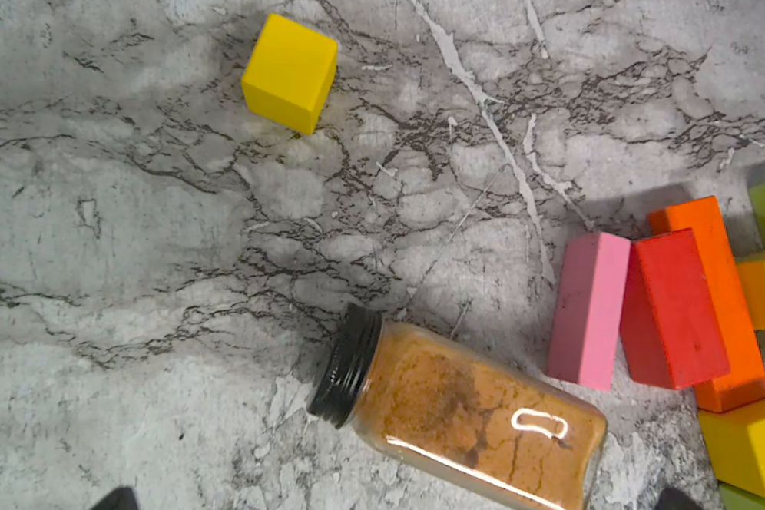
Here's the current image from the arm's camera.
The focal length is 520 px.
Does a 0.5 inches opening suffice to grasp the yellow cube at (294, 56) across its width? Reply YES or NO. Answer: NO
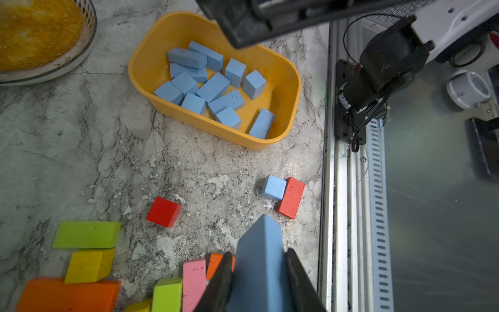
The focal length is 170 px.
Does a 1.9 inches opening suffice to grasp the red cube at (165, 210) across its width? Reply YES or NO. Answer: YES
